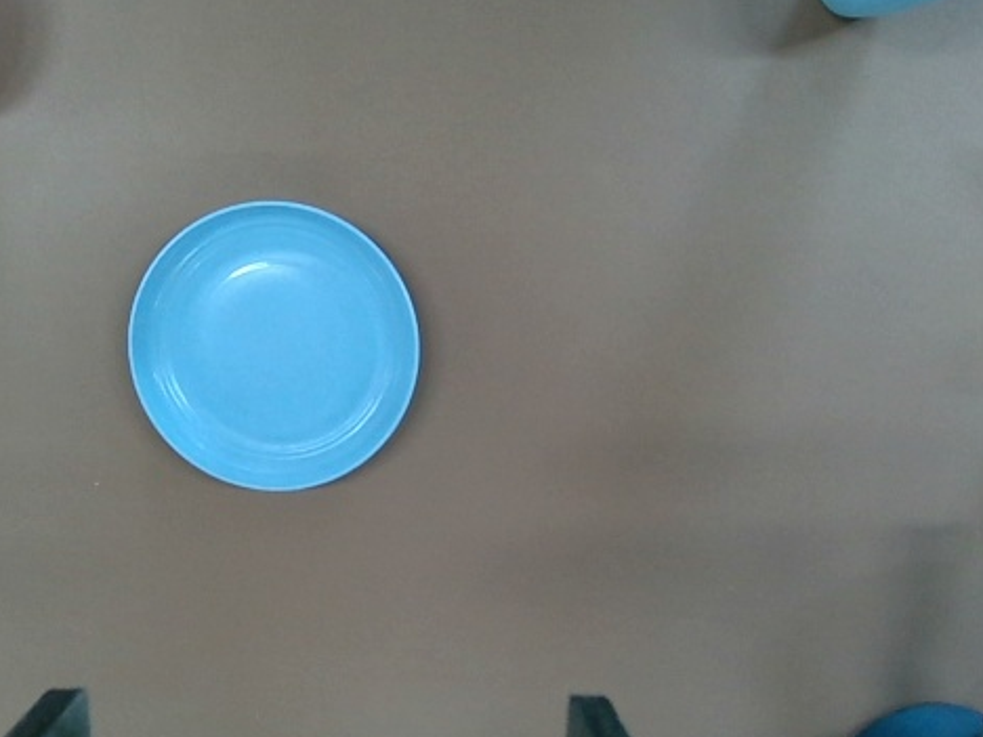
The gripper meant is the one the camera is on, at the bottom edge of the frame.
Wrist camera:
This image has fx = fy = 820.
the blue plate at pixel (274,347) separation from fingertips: 43 cm.
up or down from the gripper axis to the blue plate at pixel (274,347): Up.
